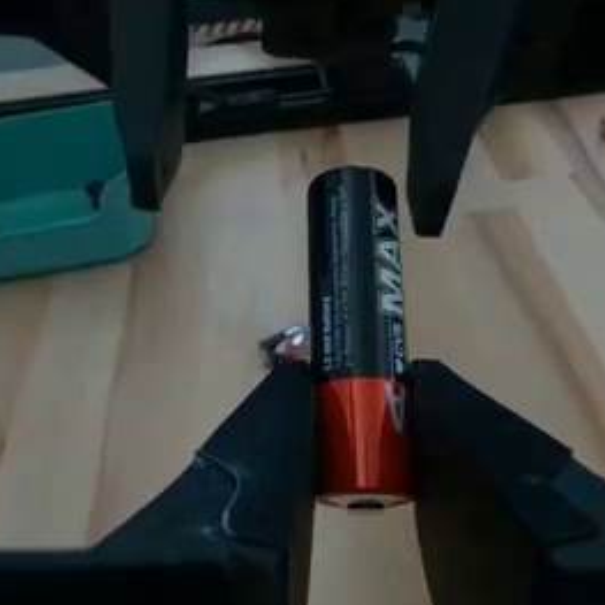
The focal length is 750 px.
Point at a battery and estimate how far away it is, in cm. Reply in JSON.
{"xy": [357, 311], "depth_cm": 10.3}
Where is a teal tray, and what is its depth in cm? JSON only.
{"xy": [5, 171], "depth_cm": 49.0}
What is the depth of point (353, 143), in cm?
52.6
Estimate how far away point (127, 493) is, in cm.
31.4
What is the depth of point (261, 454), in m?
0.074
